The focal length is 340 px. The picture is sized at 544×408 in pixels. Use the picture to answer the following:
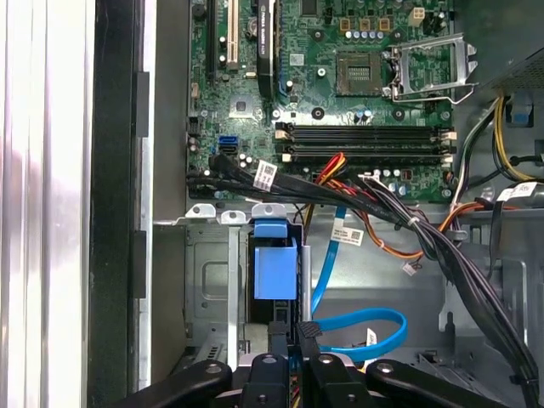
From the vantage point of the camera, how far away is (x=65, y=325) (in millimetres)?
330

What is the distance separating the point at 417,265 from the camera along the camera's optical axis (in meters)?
0.316

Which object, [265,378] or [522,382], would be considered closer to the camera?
[265,378]

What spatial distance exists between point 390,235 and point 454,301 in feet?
0.263

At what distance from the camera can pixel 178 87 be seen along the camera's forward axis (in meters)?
0.270

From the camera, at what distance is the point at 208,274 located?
32.4 centimetres

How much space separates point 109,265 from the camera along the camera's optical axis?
15.3 cm

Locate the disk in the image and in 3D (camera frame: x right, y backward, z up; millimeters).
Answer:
(274, 270), at (2, -170, -32)

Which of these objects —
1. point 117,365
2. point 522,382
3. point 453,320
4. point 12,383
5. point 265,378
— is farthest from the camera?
point 12,383

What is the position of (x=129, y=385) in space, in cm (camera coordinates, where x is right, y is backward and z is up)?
(-6.4, -15.3, -8.2)

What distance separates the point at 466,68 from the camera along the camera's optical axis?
28.9cm

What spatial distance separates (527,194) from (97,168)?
26.0 cm

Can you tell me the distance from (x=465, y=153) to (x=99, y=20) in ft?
0.995

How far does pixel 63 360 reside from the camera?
32.9 cm

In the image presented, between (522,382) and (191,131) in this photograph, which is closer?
(522,382)

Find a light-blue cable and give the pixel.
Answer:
(360, 315)

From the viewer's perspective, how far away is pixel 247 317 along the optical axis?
6.84 inches

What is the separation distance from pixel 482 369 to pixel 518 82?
0.775 feet

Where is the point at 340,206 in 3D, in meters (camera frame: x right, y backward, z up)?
(0.053, -0.253, 0.001)
